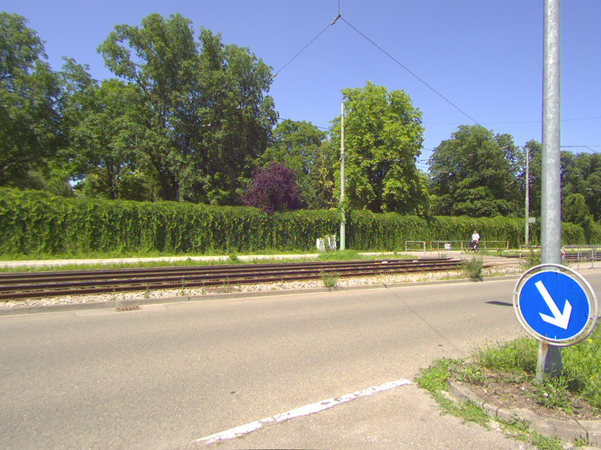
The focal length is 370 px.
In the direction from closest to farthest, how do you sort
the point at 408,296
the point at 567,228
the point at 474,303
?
1. the point at 474,303
2. the point at 408,296
3. the point at 567,228

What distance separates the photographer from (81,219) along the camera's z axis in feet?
58.1

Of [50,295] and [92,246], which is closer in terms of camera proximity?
[50,295]

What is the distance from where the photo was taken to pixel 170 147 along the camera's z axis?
25484 mm

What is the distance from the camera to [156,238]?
19878mm

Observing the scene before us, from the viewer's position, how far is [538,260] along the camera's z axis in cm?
1532

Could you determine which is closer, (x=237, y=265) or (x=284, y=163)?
(x=237, y=265)

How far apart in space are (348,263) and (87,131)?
18.2 m

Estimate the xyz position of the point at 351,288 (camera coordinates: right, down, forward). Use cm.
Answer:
(134, 163, 989)

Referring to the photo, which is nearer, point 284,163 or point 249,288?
point 249,288

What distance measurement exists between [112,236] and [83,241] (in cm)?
132

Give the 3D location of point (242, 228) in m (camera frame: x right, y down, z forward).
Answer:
(-3.62, 0.20, 22.77)

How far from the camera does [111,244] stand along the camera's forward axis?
730 inches

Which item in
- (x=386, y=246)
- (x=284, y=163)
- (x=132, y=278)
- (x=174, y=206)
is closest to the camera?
(x=132, y=278)

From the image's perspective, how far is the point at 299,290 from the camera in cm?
951

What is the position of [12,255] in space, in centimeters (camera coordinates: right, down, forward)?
(-1287, 130, 1585)

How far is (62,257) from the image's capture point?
1640 cm

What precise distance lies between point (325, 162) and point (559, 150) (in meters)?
41.0

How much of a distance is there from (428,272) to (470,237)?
60.9 ft

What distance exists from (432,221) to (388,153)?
23.8 feet

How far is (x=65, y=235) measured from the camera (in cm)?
1739

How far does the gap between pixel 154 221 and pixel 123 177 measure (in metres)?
23.2

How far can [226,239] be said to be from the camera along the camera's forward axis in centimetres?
2216
